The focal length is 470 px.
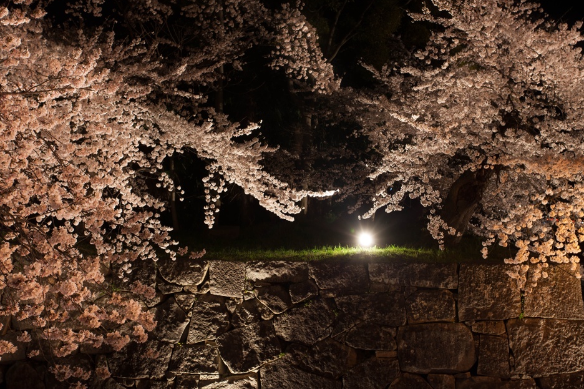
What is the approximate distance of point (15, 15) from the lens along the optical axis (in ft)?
11.9

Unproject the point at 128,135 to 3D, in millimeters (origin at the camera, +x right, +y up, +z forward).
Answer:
(-1911, 687, 5492)

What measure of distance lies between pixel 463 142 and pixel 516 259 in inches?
58.5

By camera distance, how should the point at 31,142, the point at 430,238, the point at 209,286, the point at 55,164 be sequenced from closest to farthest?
the point at 31,142, the point at 55,164, the point at 209,286, the point at 430,238

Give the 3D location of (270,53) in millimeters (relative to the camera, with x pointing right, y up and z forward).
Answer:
(-365, 2386, 7953)

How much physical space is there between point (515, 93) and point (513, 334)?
105 inches

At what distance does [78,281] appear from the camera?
3580 mm

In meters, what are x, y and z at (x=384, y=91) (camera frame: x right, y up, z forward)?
(1.49, 1.67, 7.63)

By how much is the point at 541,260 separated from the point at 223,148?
3.64 m

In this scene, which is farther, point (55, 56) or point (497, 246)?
point (497, 246)

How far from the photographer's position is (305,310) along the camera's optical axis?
5160 mm

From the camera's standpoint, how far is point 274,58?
7.54 metres

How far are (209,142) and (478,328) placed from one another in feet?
11.9

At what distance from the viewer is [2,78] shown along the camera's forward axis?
3665 millimetres

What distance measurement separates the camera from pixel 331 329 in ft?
16.6

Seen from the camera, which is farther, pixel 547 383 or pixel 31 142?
pixel 547 383

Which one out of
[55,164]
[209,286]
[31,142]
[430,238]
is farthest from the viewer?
[430,238]

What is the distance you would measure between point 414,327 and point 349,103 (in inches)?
151

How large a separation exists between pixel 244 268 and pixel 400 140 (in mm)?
3326

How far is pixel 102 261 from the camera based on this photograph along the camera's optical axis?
5294mm

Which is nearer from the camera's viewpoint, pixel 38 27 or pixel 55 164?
pixel 55 164

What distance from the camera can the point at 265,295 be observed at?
17.4 feet

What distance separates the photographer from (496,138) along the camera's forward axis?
5.30 metres
